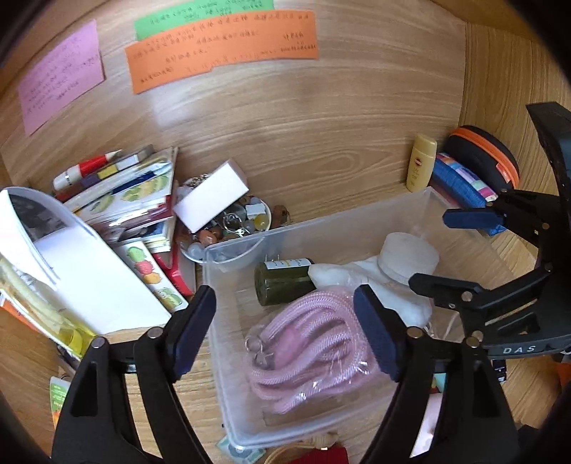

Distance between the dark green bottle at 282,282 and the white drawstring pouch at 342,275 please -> 5.2 cm
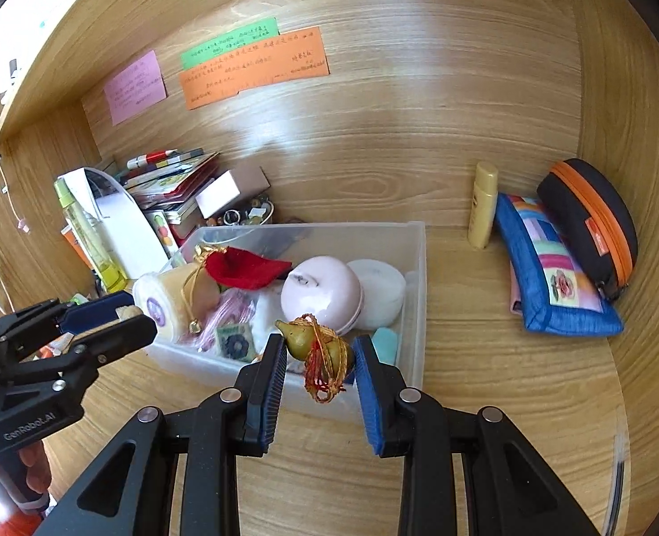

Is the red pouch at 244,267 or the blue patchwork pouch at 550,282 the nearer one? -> the blue patchwork pouch
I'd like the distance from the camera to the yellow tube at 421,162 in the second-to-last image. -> 29.0 cm
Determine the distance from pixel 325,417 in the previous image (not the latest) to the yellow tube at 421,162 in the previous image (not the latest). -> 36.0 cm
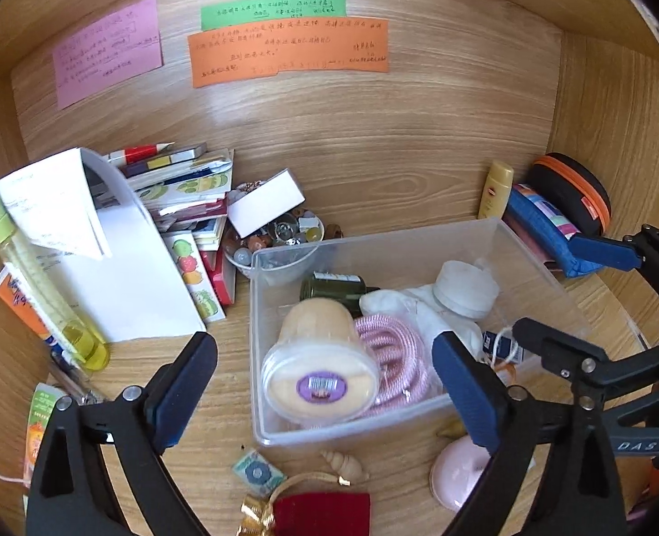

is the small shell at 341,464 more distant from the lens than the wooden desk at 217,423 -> no
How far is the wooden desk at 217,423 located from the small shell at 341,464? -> 10.7 cm
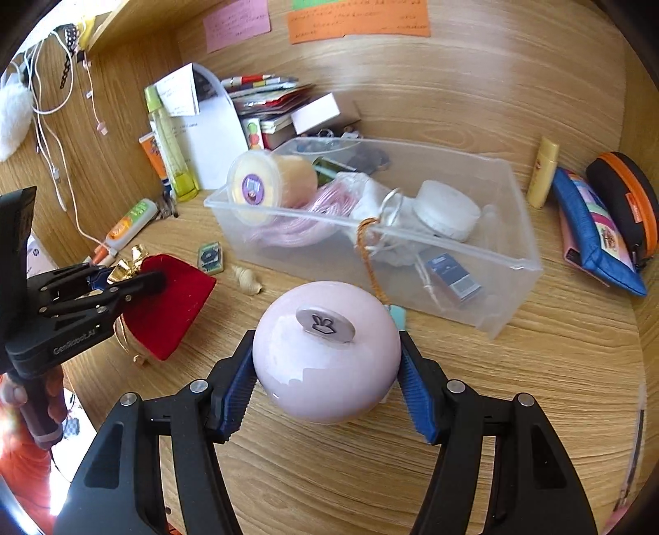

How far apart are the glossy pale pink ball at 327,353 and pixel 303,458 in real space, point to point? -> 9.3 cm
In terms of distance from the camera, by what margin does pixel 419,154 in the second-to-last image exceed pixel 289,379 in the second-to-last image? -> 18.1 cm
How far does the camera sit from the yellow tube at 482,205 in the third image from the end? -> 27.2 cm
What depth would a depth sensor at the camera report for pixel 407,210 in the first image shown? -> 22.3 cm
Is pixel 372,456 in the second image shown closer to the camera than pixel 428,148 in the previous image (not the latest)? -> yes
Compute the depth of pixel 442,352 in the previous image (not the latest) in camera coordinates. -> 10.3 cm
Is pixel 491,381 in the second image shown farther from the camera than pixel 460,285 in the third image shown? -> no
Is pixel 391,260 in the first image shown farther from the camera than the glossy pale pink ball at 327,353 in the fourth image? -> yes
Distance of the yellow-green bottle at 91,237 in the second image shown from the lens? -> 30.9 cm
